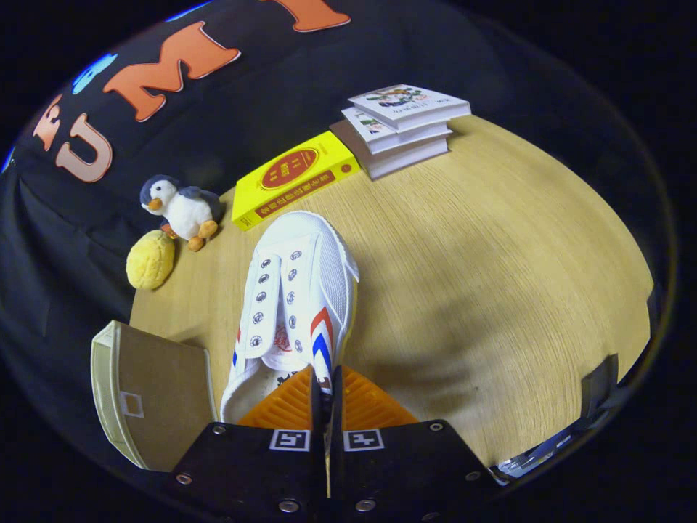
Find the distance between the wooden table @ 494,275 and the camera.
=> 229 millimeters from the camera.
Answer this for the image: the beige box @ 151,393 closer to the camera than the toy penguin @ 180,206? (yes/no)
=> yes
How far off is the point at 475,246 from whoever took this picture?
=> About 254 millimeters.
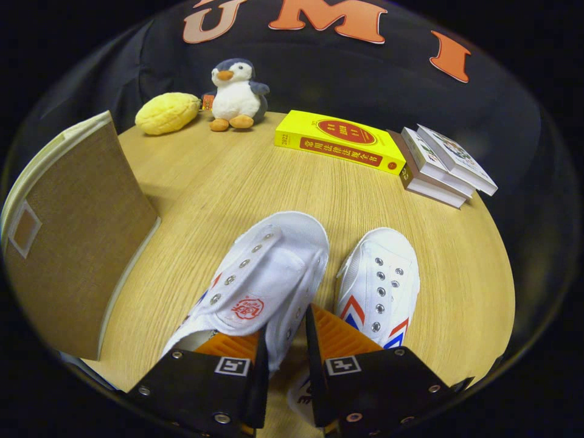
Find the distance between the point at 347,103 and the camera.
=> 504 millimeters from the camera.
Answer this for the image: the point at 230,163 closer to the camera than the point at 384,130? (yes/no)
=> yes
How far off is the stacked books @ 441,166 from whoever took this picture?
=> About 284 millimeters.
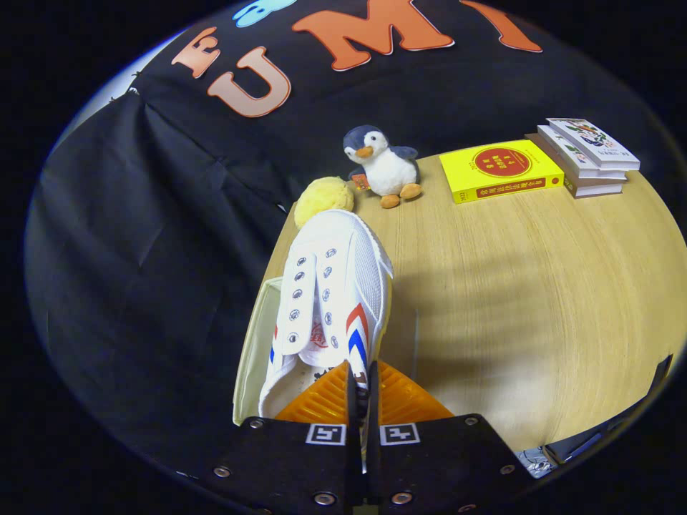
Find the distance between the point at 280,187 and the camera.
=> 969 millimeters from the camera.
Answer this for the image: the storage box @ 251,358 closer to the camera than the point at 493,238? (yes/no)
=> yes
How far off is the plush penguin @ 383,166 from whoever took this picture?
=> About 469 millimeters.
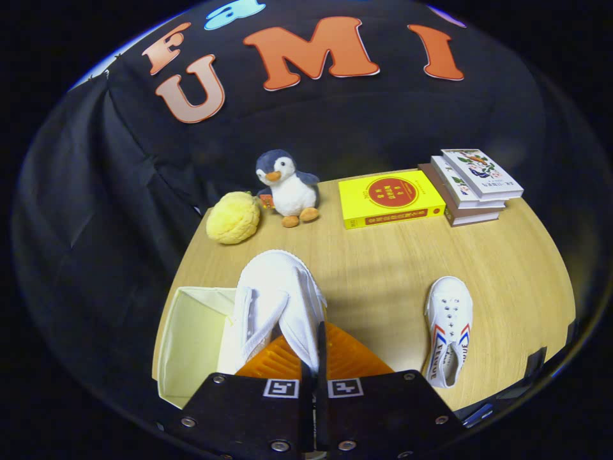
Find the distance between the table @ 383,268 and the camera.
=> 395 millimeters from the camera.
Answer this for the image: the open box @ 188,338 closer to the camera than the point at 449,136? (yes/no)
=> yes
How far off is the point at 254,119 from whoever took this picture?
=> About 608 millimeters.
